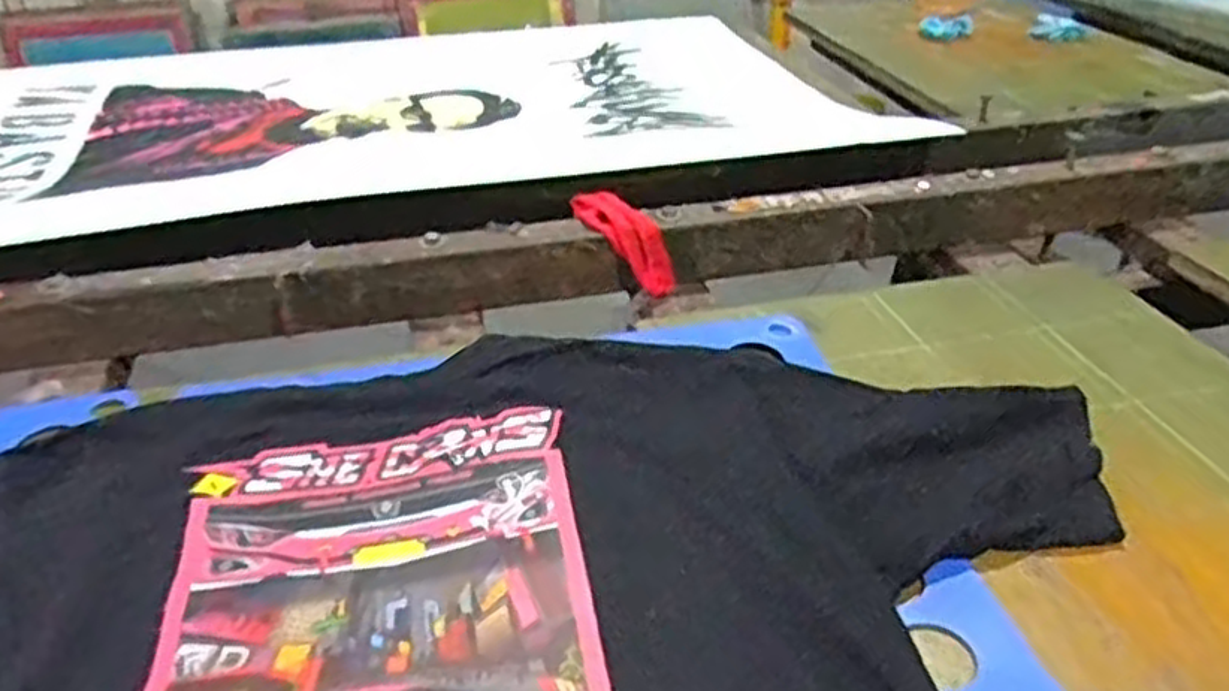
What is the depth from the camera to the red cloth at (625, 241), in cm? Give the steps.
Edge pixels: (581, 193), (673, 293)
Real span parallel to the image plane ≈ 11.5 cm
Span in pixels = √((673 - 581)² + (293 - 193)²) = 136 px
Focal length ≈ 960 px
Depth = focal length · real span / span in pixels = 960 · 11.5 / 136 = 81.2 cm
